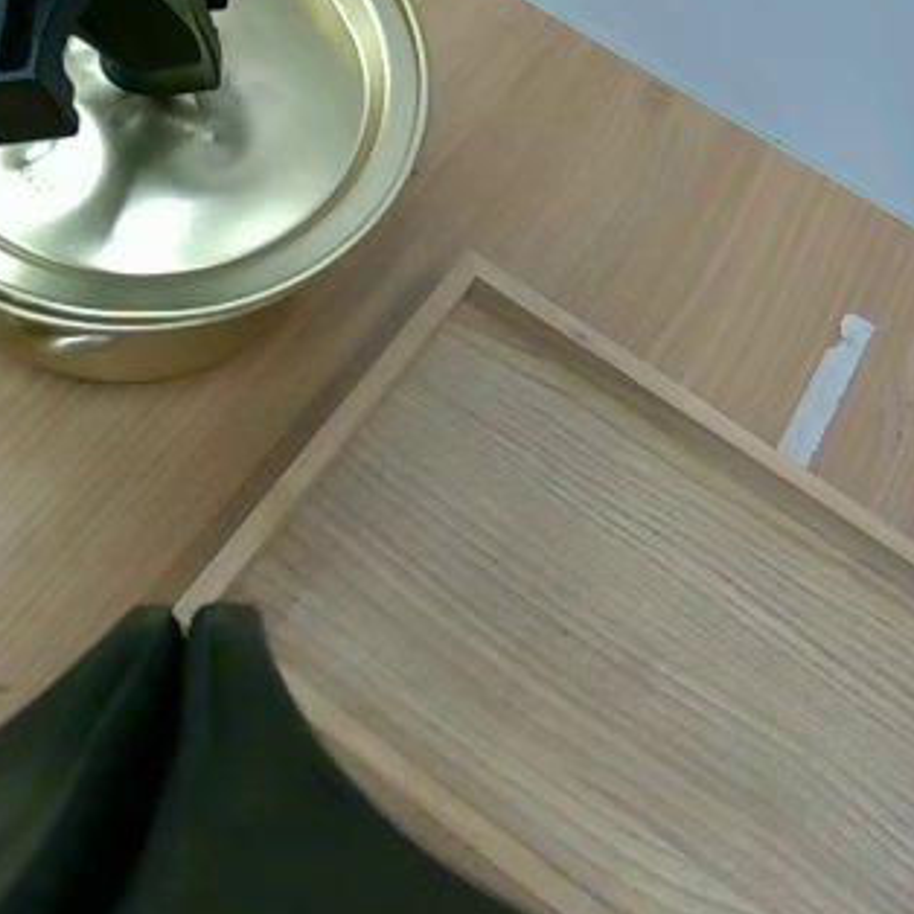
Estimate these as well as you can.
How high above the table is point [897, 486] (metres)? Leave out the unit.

0.000

